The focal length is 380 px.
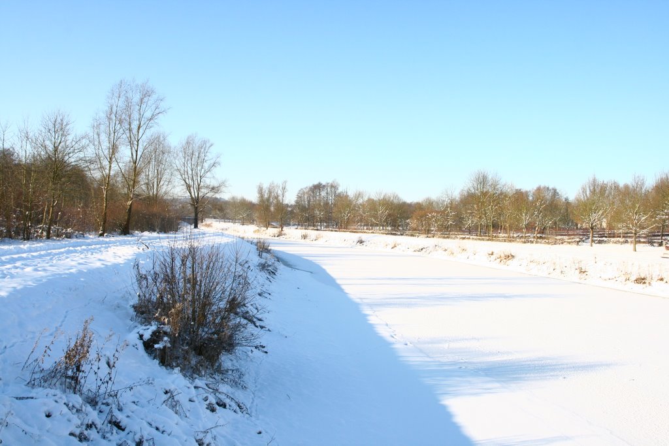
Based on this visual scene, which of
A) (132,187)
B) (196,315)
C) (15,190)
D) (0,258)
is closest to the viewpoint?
(196,315)

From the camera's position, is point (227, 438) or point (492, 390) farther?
point (492, 390)

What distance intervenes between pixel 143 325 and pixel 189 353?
853 mm

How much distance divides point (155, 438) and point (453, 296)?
41.7 ft

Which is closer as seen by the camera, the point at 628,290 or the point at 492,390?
the point at 492,390

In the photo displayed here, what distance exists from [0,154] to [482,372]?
59.6 ft

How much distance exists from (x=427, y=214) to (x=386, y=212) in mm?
8779

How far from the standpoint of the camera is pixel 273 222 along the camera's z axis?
258ft

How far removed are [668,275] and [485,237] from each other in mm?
22847

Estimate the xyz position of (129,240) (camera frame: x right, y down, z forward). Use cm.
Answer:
(-868, 75, 1592)

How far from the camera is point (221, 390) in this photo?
5043 mm

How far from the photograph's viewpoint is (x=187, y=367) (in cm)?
516

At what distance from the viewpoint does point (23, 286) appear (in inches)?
211

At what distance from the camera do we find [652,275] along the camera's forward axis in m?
17.5

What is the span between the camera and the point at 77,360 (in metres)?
3.81

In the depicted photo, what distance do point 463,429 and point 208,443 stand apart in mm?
3473

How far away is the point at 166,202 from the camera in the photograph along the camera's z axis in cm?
3469

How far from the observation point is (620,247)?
1228 inches

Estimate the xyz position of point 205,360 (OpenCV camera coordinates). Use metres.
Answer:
(-1.89, 2.01, 5.53)

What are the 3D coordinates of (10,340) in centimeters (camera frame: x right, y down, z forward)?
(-338, 122, 392)

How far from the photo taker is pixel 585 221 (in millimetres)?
37594

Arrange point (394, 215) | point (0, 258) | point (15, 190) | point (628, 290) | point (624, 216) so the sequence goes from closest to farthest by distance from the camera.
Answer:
point (0, 258)
point (15, 190)
point (628, 290)
point (624, 216)
point (394, 215)

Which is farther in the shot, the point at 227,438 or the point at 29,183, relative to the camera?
the point at 29,183
